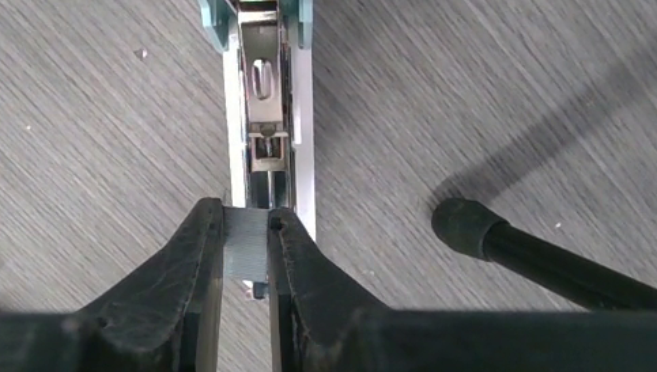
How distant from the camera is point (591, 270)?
17.5 centimetres

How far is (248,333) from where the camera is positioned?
240 millimetres

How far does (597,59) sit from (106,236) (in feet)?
0.621

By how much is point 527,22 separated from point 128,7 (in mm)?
136

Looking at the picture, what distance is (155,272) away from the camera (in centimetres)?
9.4

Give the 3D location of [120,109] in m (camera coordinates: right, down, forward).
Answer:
(-0.076, -0.028, 0.206)

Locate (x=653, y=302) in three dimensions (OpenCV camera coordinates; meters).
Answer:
(0.081, 0.029, 0.161)

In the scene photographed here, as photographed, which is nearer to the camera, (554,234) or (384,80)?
(384,80)

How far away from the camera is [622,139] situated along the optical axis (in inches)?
8.68

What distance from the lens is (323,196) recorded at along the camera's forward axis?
222mm

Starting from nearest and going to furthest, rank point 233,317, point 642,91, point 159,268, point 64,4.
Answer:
point 159,268 → point 64,4 → point 642,91 → point 233,317

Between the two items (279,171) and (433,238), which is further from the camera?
(433,238)

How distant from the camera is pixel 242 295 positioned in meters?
0.234

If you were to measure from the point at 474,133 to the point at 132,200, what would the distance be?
0.128 m

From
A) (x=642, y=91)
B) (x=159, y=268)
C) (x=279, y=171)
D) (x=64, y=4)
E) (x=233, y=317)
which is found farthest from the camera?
(x=233, y=317)

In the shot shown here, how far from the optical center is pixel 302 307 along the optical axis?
82 mm

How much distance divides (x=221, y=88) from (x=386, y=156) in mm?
65

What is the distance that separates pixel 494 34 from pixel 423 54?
0.024 meters

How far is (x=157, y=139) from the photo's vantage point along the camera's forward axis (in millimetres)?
210

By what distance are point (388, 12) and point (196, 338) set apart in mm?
152

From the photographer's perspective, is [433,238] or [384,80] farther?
[433,238]

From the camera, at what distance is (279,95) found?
0.151 meters

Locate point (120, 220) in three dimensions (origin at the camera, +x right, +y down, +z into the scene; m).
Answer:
(-0.080, 0.013, 0.220)
